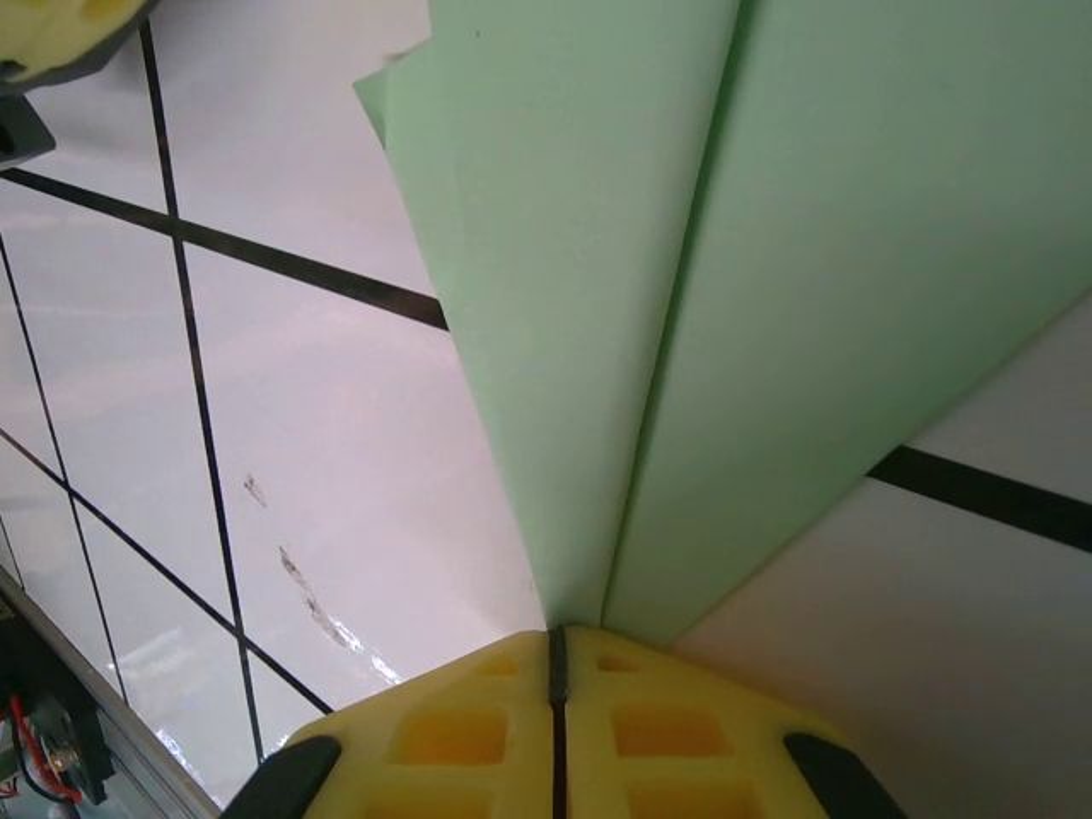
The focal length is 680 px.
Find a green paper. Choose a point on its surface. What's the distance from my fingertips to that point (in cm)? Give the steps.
Where the fingertips would meet: at (560, 665), depth ≈ 9.3 cm
Green paper: at (893, 234), depth ≈ 5.5 cm
Ahead = object depth − fingertip depth = 5.5 − 9.3 = -3.8 cm
Right of the fingertips ≈ 2.6 cm
Down from the fingertips ≈ -4.9 cm
Straight-line distance = √(ahead² + right² + down²) = √((-3.8)² + 2.6² + (-4.9)²) = 6.7 cm
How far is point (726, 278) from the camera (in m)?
0.063
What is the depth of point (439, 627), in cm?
11.3
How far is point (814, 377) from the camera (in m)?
0.061
